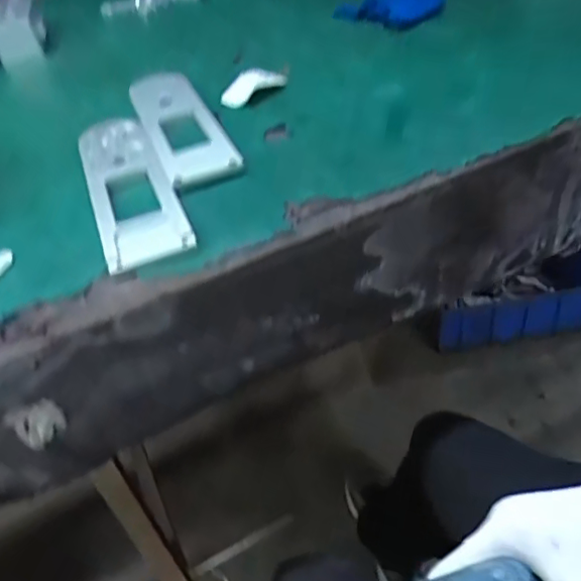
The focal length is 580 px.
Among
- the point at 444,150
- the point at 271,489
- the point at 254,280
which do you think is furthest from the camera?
the point at 271,489

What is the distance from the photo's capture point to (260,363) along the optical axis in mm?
601

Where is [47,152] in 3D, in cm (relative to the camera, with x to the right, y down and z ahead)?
(-28.0, -15.9, 67.2)

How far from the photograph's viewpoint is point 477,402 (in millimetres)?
1227

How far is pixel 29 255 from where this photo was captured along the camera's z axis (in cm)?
53.2

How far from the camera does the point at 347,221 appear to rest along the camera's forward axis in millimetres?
536

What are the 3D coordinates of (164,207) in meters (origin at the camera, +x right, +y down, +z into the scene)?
(-0.117, -0.078, 0.542)

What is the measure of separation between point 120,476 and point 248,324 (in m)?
0.219

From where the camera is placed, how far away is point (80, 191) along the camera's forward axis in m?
0.586

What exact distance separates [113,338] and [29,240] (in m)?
0.147

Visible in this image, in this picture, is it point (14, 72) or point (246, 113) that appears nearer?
point (246, 113)

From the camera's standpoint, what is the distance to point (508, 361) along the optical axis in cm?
124.9

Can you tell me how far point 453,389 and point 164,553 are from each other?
0.729 metres

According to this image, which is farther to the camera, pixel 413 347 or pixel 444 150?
pixel 413 347

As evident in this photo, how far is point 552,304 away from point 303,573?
864 millimetres

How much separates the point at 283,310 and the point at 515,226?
0.272 m

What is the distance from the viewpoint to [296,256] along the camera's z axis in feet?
1.705

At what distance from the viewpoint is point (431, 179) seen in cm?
55.1

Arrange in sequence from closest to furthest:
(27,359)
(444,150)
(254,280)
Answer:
(27,359) → (254,280) → (444,150)

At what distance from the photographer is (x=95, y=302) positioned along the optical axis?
0.473 m

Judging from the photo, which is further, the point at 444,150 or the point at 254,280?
the point at 444,150

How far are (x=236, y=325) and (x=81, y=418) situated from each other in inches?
6.40

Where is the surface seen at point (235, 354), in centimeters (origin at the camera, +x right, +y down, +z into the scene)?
(-5.4, 6.3, 57.1)
